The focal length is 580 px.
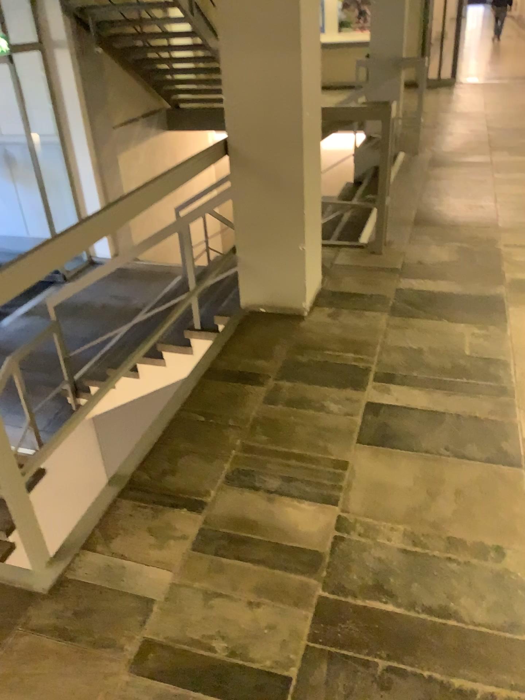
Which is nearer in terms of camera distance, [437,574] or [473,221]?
[437,574]

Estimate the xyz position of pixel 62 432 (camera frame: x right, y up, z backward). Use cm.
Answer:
(-64, -29, -187)

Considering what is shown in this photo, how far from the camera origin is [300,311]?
122 inches

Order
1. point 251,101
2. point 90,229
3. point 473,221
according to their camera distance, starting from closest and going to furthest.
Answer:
point 90,229
point 251,101
point 473,221

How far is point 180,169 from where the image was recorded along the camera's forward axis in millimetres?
2338

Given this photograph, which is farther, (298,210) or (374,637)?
(298,210)

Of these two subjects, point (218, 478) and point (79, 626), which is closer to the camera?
point (79, 626)

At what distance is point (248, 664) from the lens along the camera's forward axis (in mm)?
1465

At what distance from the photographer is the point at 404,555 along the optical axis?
1.73 metres

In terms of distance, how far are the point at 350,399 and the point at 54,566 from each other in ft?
4.20

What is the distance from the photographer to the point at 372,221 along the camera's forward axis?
14.3ft

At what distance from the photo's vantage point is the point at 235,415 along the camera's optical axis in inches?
93.4

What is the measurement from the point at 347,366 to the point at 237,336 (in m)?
0.61

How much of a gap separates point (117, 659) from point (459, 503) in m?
1.13

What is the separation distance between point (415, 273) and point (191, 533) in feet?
7.49

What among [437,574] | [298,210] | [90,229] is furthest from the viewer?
[298,210]

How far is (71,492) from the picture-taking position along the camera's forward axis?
1.99 metres

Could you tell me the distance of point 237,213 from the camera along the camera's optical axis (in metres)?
2.94

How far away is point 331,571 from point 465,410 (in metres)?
0.97

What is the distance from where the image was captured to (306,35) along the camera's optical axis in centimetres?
251

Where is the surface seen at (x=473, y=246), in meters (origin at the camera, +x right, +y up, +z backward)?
(1.40, 0.64, -3.85)

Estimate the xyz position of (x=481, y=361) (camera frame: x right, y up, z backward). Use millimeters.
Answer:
(1000, -84, -2641)

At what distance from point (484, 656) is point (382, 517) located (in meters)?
0.50
